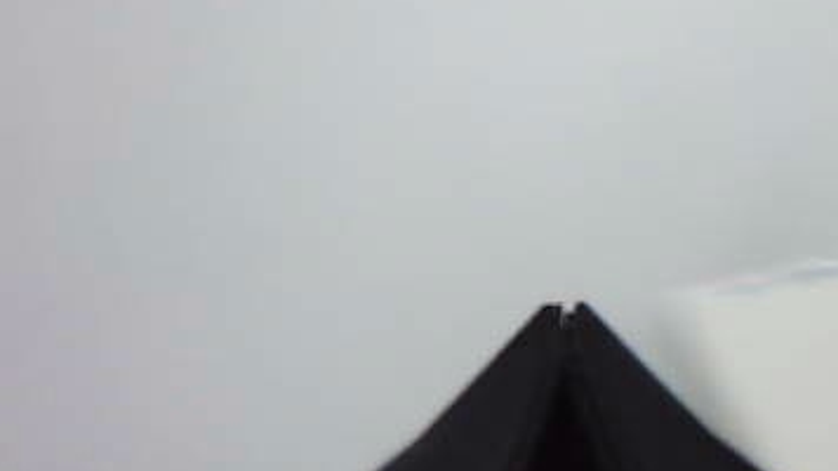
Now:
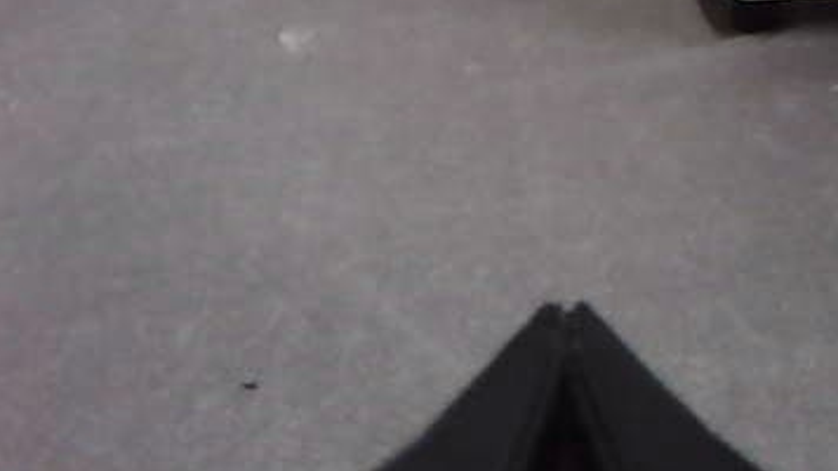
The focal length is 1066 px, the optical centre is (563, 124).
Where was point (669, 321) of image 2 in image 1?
out of view
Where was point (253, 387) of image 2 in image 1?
out of view
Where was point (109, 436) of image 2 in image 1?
out of view
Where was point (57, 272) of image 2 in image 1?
out of view
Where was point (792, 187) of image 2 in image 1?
out of view
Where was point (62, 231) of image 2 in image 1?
out of view
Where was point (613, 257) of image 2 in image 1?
out of view
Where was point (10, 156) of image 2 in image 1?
out of view
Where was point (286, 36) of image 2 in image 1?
out of view
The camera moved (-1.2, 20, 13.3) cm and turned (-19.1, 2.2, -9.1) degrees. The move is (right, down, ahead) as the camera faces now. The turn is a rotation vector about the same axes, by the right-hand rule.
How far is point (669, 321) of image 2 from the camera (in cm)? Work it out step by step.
Same point in image 1: out of view, so can't triangulate
Depth ≈ 29.4 cm
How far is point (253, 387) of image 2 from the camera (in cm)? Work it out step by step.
Same point in image 1: out of view, so can't triangulate
Depth ≈ 27.8 cm
